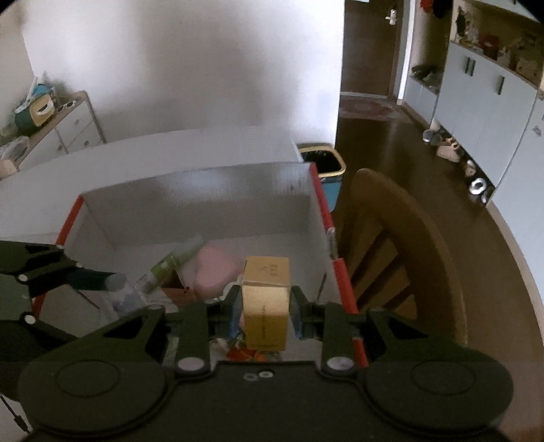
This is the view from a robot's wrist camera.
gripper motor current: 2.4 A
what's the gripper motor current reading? The gripper motor current reads 2.4 A.
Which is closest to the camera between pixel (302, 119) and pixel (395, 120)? Pixel (302, 119)
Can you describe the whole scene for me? A dark gripper is over an open box with a light inside and red edges, which sits on a white table and holds a mix of items. A curved wooden chair back is beside the table. Behind it there's a dark floor with some shoes, white cabinets on the right and a brown door at the far end.
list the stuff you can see A dark gripper, an open box of mixed items, a tan block-shaped item, a rounded pink item, a white table, a wooden chair, shoes, white cabinets and a brown door.
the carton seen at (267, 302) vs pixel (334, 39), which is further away Pixel (334, 39)
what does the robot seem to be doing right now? It seems to be picking an item out of, or placing it into, an open box on a table.
